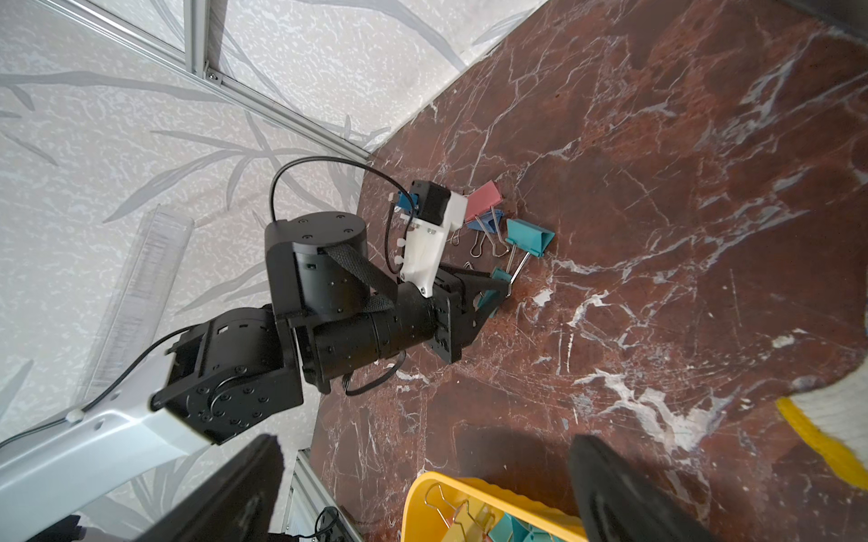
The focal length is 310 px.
Is the yellow tray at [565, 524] still farther away than 6.3 centimetres along the line the tool tip is pointing?
nope
Do I correct left or right to get aligned with the yellow tray?
right
For the gripper to line up with the yellow tray, what vertical move in the gripper frame is needed?
13.4 centimetres down
